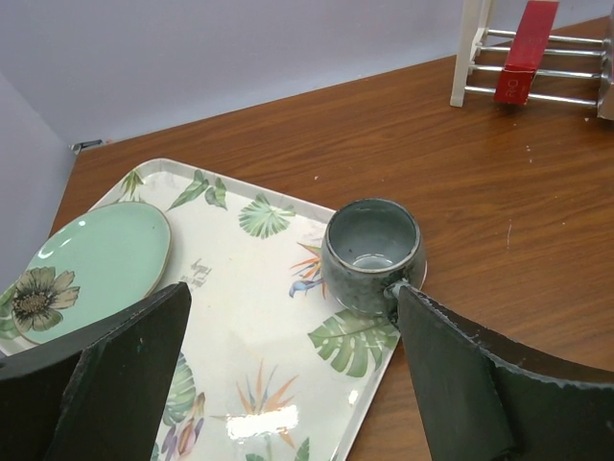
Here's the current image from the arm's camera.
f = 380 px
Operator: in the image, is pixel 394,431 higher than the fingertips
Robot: no
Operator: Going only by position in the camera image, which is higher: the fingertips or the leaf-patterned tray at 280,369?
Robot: the fingertips
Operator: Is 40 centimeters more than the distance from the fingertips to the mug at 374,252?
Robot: yes
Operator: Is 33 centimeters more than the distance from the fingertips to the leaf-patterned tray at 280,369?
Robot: yes
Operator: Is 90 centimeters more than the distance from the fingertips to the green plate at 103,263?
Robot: yes
